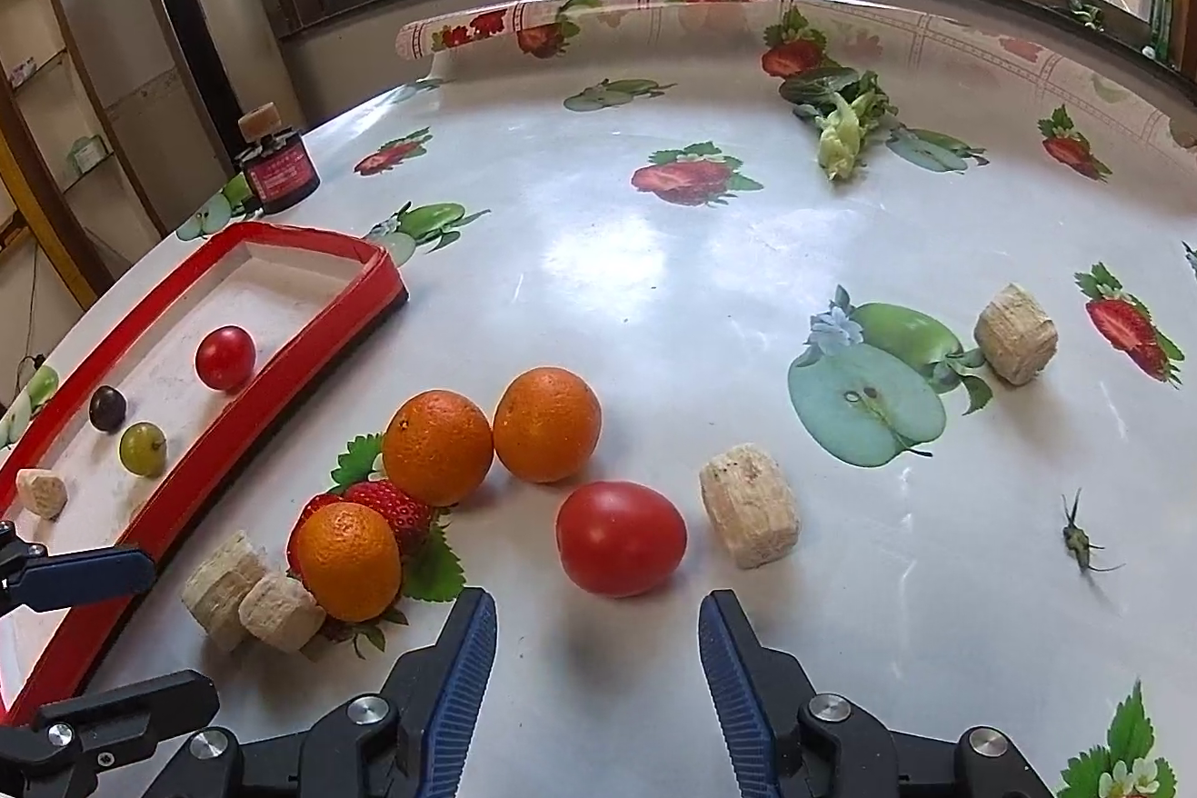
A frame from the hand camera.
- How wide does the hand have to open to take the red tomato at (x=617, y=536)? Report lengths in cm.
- Somewhere near 3.4 cm.
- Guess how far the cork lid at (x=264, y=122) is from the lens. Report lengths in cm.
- The camera is 32.2 cm from the cork lid at (x=264, y=122).
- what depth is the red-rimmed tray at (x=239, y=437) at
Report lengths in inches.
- Roughly 7.6 in from the viewpoint.
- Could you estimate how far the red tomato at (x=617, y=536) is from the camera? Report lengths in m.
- It's about 0.137 m away.
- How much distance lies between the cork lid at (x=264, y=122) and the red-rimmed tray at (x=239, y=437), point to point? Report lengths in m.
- The distance is about 0.308 m.
